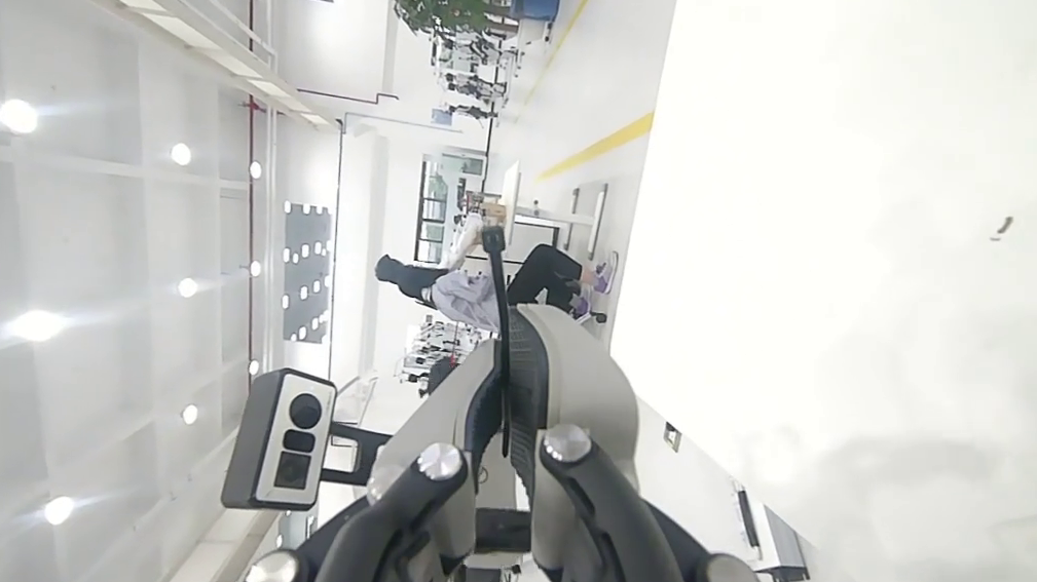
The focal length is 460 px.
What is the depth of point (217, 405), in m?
6.11
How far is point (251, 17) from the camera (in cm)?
607.0
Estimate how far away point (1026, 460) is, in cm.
20.3
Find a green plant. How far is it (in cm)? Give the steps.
Location: (431, 4)
Edges: (394, 4), (490, 4)
Span in the image = 490 - 394 = 96 px
True span ≈ 107.9 cm
Depth = focal length × true span / span in the image = 460 × 107.9 / 96 = 517.0 cm
